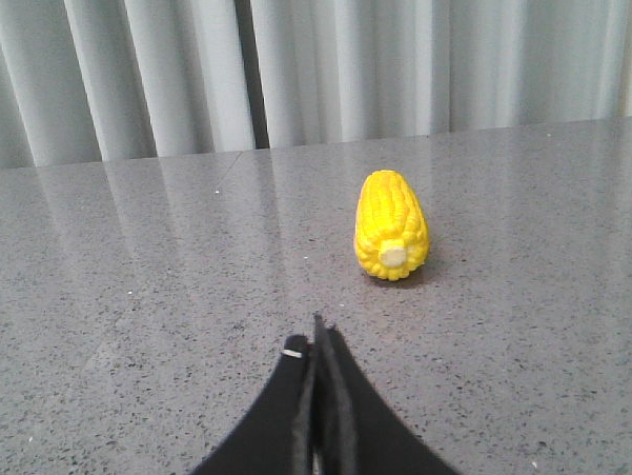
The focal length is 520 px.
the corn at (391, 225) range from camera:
337 millimeters
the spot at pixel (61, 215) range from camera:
557 millimeters
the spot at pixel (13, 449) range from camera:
243 millimeters
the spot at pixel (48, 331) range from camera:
337 millimeters
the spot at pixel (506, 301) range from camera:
321 millimeters
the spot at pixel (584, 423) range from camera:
227 millimeters
